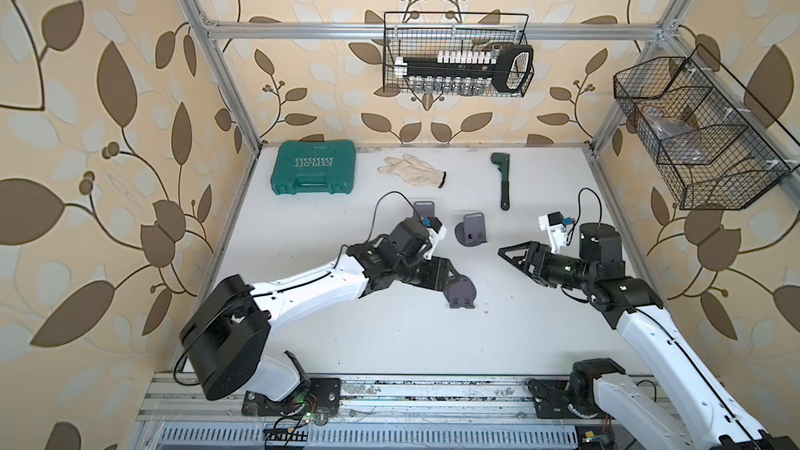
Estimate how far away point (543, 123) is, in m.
1.19
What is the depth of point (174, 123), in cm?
85.1
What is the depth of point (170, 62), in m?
0.83
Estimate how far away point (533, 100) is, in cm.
112.2
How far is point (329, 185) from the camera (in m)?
1.07
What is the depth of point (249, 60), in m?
1.02
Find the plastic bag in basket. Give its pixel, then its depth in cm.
(680, 140), 71.0 cm
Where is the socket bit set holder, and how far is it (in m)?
(502, 68), 0.845 m
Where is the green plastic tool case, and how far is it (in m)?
(300, 166), 1.113 m
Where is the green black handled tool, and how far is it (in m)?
(502, 161), 1.165 m
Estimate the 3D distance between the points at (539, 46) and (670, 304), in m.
0.76
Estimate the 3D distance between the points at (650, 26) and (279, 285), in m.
1.07
